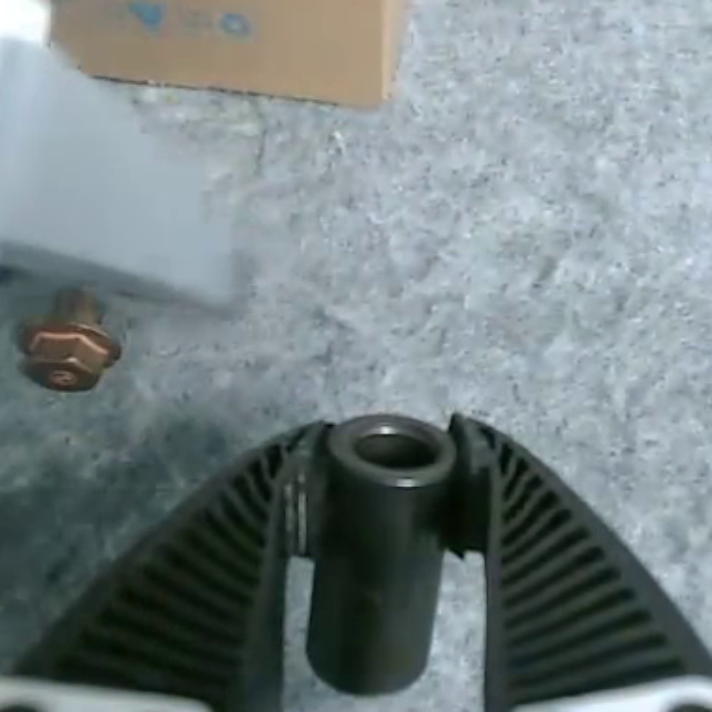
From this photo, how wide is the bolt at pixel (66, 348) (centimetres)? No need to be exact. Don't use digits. Two centimetres.
